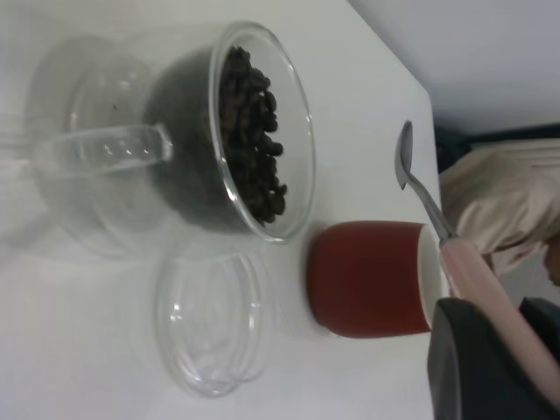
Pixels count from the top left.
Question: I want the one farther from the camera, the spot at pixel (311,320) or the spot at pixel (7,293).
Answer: spot at pixel (311,320)

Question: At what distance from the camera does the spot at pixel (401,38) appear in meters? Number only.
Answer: 0.719

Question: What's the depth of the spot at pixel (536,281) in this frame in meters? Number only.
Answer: 1.472

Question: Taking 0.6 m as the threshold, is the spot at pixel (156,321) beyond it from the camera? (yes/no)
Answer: no

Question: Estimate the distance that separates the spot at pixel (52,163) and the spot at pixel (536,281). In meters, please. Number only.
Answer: 1.489

